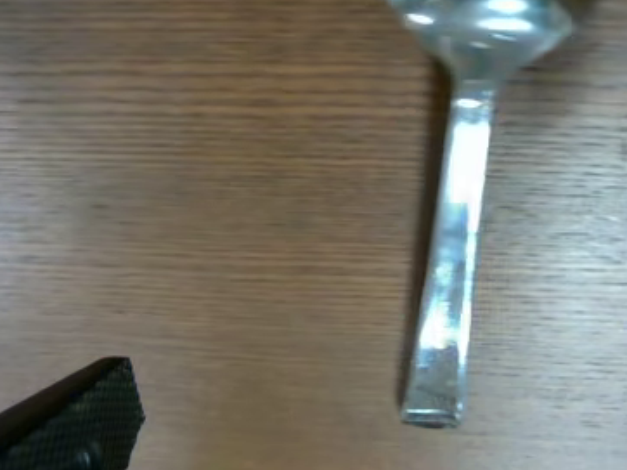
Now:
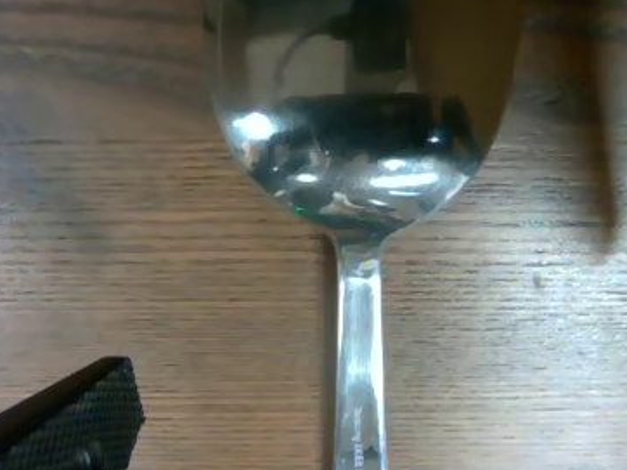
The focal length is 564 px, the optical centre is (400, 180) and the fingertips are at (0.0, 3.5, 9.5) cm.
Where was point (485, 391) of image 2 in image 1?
[564, 261]
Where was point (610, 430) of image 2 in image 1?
out of view
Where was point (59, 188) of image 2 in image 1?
[199, 39]
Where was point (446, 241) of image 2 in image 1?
[544, 102]
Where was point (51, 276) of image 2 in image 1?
[180, 128]
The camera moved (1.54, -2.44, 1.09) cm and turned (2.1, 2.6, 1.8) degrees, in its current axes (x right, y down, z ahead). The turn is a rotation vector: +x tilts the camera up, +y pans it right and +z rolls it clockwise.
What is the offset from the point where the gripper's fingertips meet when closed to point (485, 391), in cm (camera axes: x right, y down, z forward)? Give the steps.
Match in image 1: (564, 261)
Lens distortion: small
Corrected for the turn = (564, 261) rotated by (-2.1, -2.6, -1.8) degrees = (540, 276)
Parallax in y = 276 − 391 = -115 px
Pixels from centre = 276 − 180 = 96 px
Depth = (focal length × move down − pixels from centre × move ahead) ÷ parallax = (564 × (-2.44) − 96 × 1.09) ÷ (-115) = (-1376.16 − 104.64) ÷ (-115) = -1480.8 ÷ (-115) = 12.9 cm
Right of the camera = (x − centre x) × depth ÷ focal length = (485 − 400) × 12.9 ÷ 564 = 1.9 cm
Down from the camera = (y − centre y) × depth ÷ focal length = (391 − 180) × 12.9 ÷ 564 = 4.8 cm
Offset = (right, down, depth) − fingertips = (1.9, 4.8, 12.9) − (0.0, 3.5, 9.5) = (1.9, 1.3, 3.4) cm
Between the fingers? no
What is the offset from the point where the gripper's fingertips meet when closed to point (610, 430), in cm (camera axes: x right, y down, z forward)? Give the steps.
Match in image 1: out of view, so can't triangulate
Depth by eye ≈ 13.7 cm
Right of the camera = (x − centre x) × depth ÷ focal length = (610 − 400) × 13.7 ÷ 564 = 5.1 cm
Down from the camera = (y − centre y) × depth ÷ focal length = (430 − 180) × 13.7 ÷ 564 = 6.1 cm
Offset = (right, down, depth) − fingertips = (5.1, 6.1, 13.7) − (0.0, 3.5, 9.5) = (5.1, 2.6, 4.2) cm
Between the fingers? no
